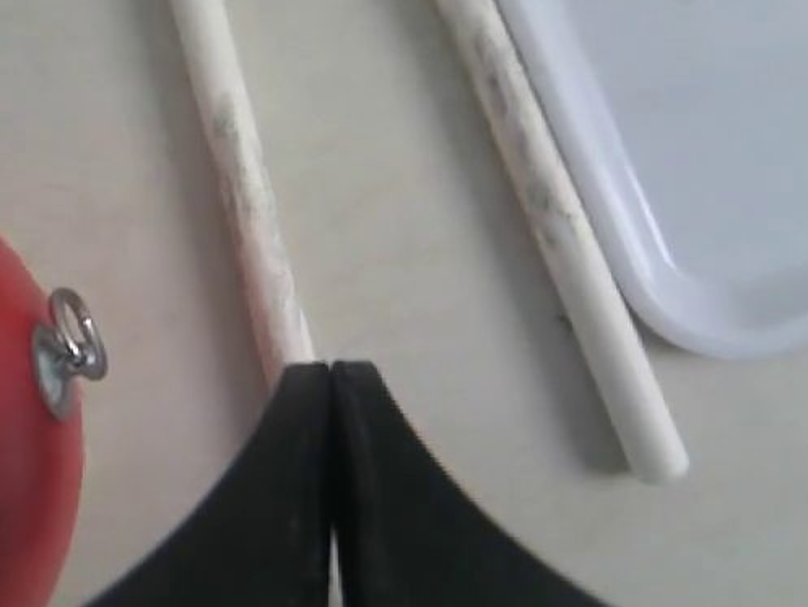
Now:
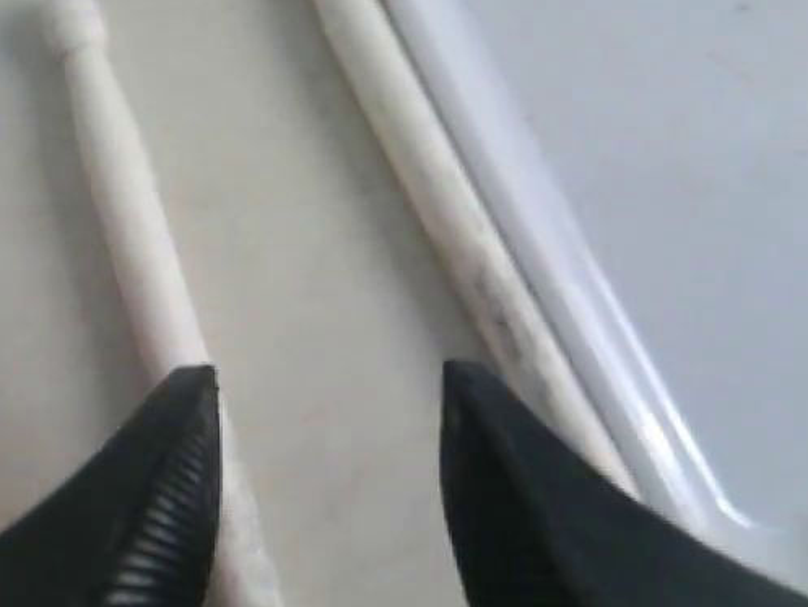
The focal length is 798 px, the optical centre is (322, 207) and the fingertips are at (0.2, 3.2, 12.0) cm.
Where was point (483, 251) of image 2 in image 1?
[483, 20]
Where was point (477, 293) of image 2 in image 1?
[474, 55]
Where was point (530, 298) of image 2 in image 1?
[520, 66]
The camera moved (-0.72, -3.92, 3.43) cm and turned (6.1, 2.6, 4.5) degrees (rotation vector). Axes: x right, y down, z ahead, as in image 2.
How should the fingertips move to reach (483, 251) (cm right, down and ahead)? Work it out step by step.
Match in image 1: (483, 20)
Lens distortion: small
Corrected for the turn = (483, 20) rotated by (-6.1, -2.6, -4.5) degrees = (431, 99)
Parallax in y = 99 - 251 = -152 px
Pixels from centre = 99 - 207 = -108 px
Depth = (focal length × move down - pixels from centre × move ahead) / parallax = (798 × (-3.92) - (-108) × 3.43) / (-152) = (-3128.16 - (-370.44)) / (-152) = -2757.72 / (-152) = 18.1 cm
Right of the camera = (x - centre x) × depth / focal length = (483 - 322) × 18.1 / 798 = 3.7 cm
Down from the camera = (y - centre y) × depth / focal length = (251 - 207) × 18.1 / 798 = 1.0 cm
Offset = (right, down, depth) - fingertips = (3.7, 1.0, 18.1) - (0.2, 3.2, 12.0) = (3.5, -2.2, 6.1) cm
Between the fingers? no
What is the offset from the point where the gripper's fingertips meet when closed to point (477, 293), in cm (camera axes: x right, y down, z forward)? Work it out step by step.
Match in image 1: (474, 55)
Lens distortion: small
Corrected for the turn = (474, 55) rotated by (-6.1, -2.6, -4.5) degrees = (426, 133)
Parallax in y = 133 - 293 = -160 px
Pixels from centre = 133 - 207 = -74 px
Depth = (focal length × move down - pixels from centre × move ahead) / parallax = (798 × (-3.92) - (-74) × 3.43) / (-160) = (-3128.16 - (-253.82)) / (-160) = -2874.34 / (-160) = 18.0 cm
Right of the camera = (x - centre x) × depth / focal length = (477 - 322) × 18.0 / 798 = 3.5 cm
Down from the camera = (y - centre y) × depth / focal length = (293 - 207) × 18.0 / 798 = 1.9 cm
Offset = (right, down, depth) - fingertips = (3.5, 1.9, 18.0) - (0.2, 3.2, 12.0) = (3.3, -1.3, 6.0) cm
Between the fingers? no
